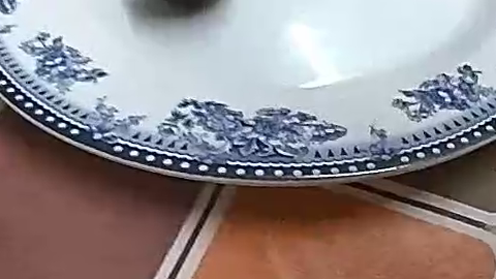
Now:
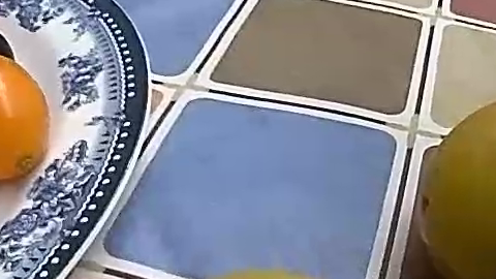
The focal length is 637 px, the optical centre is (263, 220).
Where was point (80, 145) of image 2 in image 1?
out of view
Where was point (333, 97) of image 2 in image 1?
out of view
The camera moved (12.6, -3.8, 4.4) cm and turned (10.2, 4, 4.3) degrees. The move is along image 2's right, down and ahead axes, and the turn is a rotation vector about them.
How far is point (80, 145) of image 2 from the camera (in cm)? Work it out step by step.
In image 1: out of view, so can't triangulate
Depth by eye ≈ 16.9 cm
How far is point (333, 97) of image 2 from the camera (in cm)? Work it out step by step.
In image 1: out of view, so can't triangulate
Depth by eye ≈ 20.3 cm
